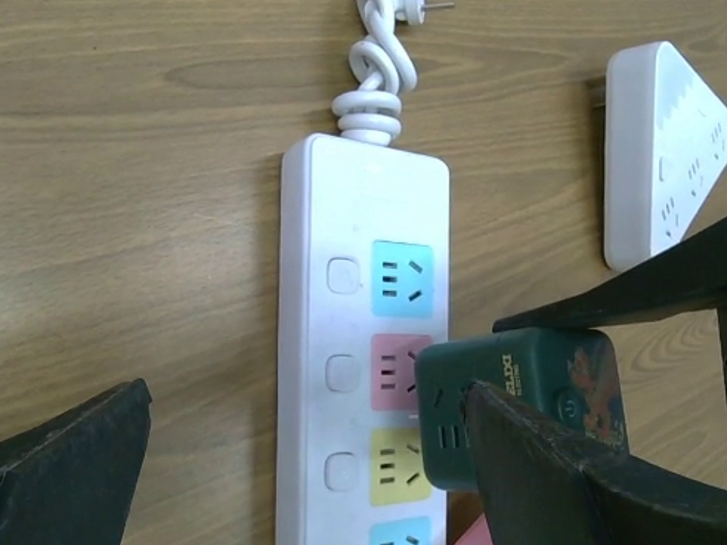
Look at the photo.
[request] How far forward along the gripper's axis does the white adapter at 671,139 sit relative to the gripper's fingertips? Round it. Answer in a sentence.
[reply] Depth-wise, along the approach, the white adapter at 671,139 lies in front of the fingers by 23 cm.
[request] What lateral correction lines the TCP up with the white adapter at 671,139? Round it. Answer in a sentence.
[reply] The lateral offset of the white adapter at 671,139 from the gripper fingertips is 22 cm to the right.
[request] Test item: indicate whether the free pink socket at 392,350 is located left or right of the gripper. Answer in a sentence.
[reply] To grasp the free pink socket at 392,350, the jaws have to slide right.
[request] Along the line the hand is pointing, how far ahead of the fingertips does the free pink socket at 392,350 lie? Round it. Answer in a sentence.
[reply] The along-axis distance from the fingertips to the free pink socket at 392,350 works out to 7 cm.
